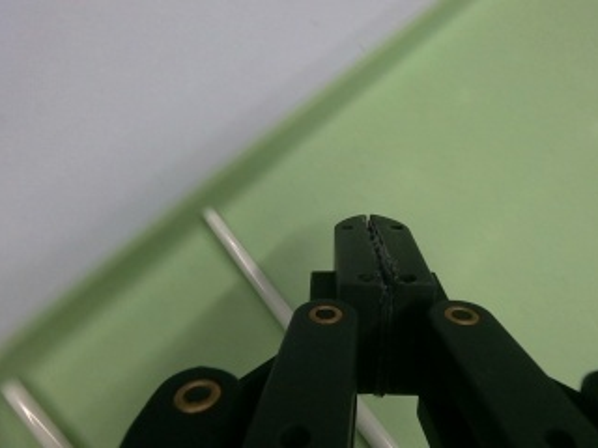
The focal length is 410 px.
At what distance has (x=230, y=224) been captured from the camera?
13.8 cm

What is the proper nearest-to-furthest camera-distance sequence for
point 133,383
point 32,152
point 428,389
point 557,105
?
point 428,389, point 133,383, point 32,152, point 557,105

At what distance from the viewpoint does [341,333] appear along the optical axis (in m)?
0.06

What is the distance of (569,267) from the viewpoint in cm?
13.8

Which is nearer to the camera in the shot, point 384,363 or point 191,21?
point 384,363

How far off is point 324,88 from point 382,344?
0.11 metres

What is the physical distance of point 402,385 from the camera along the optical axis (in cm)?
7.3

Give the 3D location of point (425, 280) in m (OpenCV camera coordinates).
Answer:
(0.022, 0.010, 0.070)

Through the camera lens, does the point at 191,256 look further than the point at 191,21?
No

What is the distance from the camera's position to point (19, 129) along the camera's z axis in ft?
0.49

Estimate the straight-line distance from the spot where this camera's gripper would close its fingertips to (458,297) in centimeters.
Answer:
4.3

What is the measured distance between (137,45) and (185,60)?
0.02 metres

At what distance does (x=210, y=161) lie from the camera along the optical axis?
14.8 cm

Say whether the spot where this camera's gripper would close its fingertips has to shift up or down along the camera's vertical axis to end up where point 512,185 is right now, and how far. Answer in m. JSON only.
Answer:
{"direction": "up", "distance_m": 0.022}

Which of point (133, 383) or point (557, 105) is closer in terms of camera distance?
point (133, 383)

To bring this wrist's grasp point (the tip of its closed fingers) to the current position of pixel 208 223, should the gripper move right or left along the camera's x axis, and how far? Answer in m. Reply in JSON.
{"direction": "left", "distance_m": 0.049}

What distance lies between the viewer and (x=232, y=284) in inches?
5.11

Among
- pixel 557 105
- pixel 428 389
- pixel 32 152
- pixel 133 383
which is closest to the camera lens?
pixel 428 389

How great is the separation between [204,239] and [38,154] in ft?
0.22

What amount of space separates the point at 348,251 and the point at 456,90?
12.1 centimetres

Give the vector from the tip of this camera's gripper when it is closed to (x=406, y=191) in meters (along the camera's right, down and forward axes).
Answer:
(0.021, -0.020, 0.035)

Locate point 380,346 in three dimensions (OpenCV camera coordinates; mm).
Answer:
(15, 22, 73)

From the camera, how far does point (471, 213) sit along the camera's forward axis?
14.4 cm

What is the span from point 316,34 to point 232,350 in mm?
135

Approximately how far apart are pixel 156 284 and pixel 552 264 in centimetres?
13.5

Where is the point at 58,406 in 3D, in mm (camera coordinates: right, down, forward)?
(-64, 49, 113)

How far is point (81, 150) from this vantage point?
0.15 m
